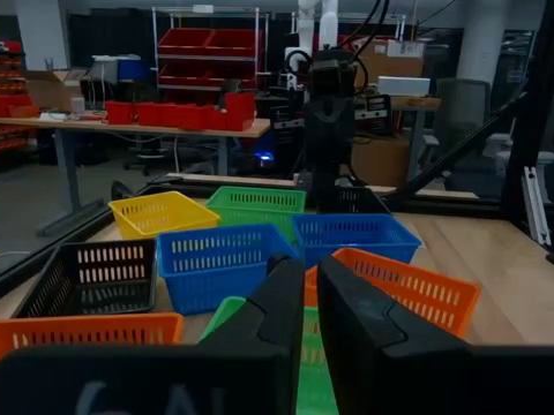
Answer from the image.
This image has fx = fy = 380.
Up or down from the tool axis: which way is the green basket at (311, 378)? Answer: down
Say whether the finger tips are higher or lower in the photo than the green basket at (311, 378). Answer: higher
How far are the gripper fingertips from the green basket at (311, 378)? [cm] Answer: 24.2 cm
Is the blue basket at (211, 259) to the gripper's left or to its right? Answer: left
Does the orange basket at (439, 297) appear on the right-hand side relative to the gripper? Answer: yes
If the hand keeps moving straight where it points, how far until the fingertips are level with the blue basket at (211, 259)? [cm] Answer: 35.1 cm
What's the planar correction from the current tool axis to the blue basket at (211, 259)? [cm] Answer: 10.6 cm to the left, 17.7 cm down
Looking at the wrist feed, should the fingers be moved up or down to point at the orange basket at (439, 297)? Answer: down
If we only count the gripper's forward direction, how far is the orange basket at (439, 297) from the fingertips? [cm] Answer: 19.1 cm
